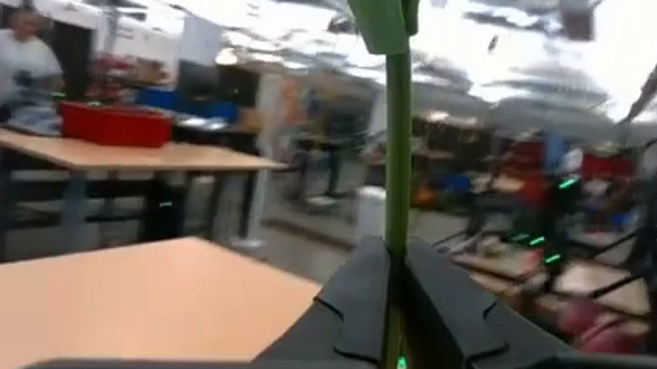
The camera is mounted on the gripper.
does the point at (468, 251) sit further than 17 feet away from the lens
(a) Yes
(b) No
b
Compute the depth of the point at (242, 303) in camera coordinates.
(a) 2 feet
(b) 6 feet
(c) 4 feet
c
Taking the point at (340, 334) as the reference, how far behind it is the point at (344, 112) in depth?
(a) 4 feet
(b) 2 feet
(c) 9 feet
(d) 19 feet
d
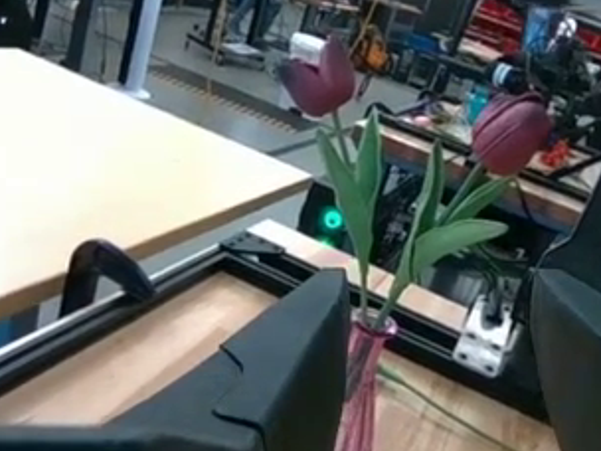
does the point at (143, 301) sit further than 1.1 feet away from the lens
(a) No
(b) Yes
b
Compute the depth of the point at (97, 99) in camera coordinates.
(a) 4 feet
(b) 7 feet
a
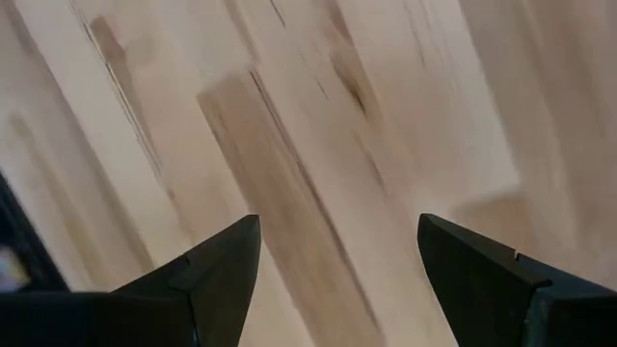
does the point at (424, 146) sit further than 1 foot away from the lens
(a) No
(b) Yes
a
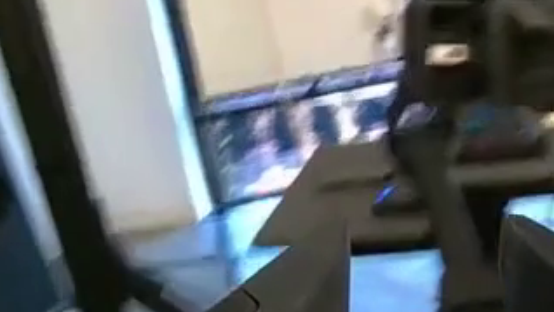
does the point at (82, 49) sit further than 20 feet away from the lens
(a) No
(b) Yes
a
